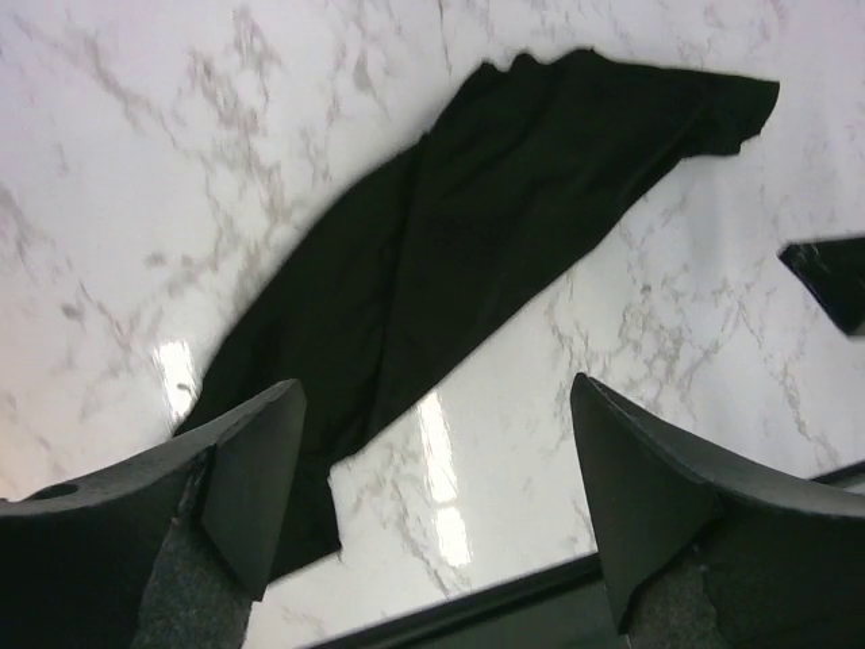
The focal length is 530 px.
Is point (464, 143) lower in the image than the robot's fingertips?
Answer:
No.
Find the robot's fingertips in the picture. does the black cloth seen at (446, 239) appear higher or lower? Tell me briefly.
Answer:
In the picture, the black cloth seen at (446, 239) appears higher than the robot's fingertips.
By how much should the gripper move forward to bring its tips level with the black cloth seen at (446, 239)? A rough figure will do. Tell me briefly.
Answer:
Looks like 242 mm.
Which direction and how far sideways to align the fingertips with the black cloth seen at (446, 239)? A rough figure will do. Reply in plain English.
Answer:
Roughly 7 mm to the right for the black cloth seen at (446, 239).
